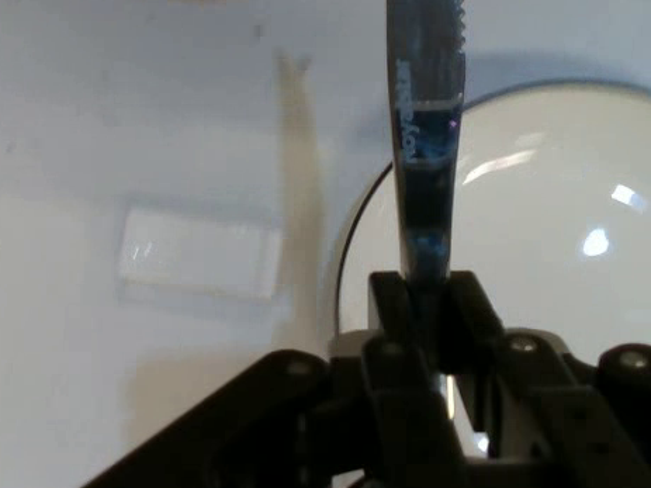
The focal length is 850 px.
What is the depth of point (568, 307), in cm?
35.7
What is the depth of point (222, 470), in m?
0.113
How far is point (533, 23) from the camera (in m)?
0.374
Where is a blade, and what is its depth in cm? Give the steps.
Pixel: (426, 59)
Edge pixels: (388, 62), (462, 59)
Apparent size = sqrt((462 - 388)**2 + (62 - 59)**2) = 74 px
Physical size ~ 1.3 cm
Depth = focal length * physical size / apparent size = 850 * 1.3 / 74 = 14.9 cm
